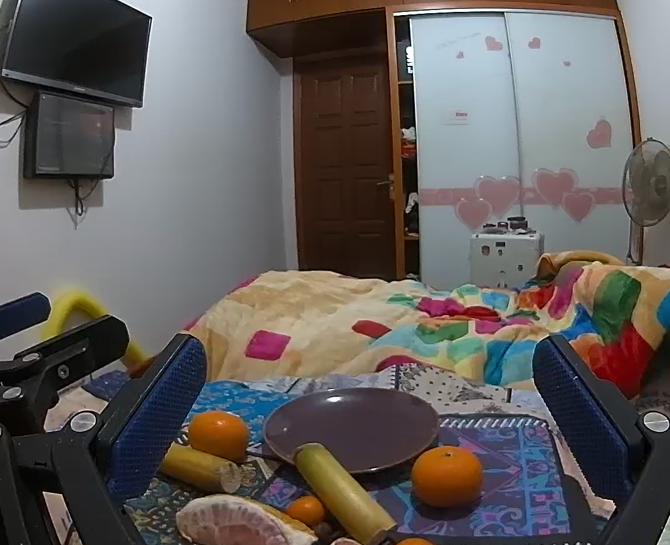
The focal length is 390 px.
**Question:** Guess how far the point at <538, 83> is from the lens. [meters] A rough figure will do.
**Answer:** Close to 1.9 metres.

**Question:** what depth is the point at <596, 122> at
[meters] A rough figure will do.
**Answer:** It's 1.8 metres away.

**Question:** How far is the point at <182, 73> away from the point at <116, 140>, in meters? A rough figure will do.
**Answer:** Looks like 0.6 metres.

**Question:** the camera and the point at <323, 69> less than 4 metres apart? Yes or no?
**Answer:** yes

**Question:** Would you say the point at <368, 367> lies more than 0.3 metres from where the camera is? Yes or no?
**Answer:** yes

**Question:** Checking: how far is the point at <401, 394> from my camera right now, in meters? A rough figure will do.
**Answer:** Around 0.5 metres.

